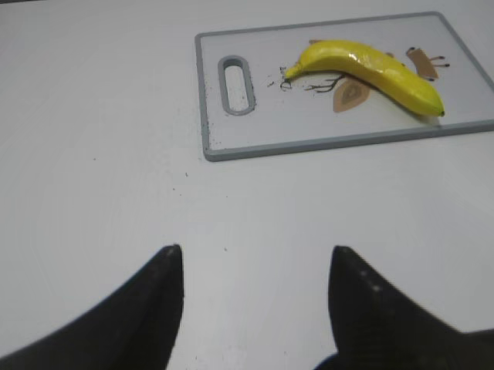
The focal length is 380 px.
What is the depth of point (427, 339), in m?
0.070
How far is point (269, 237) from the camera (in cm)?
36.5
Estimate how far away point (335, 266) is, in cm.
11.0
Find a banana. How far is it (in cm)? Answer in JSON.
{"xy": [353, 58], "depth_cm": 45.7}
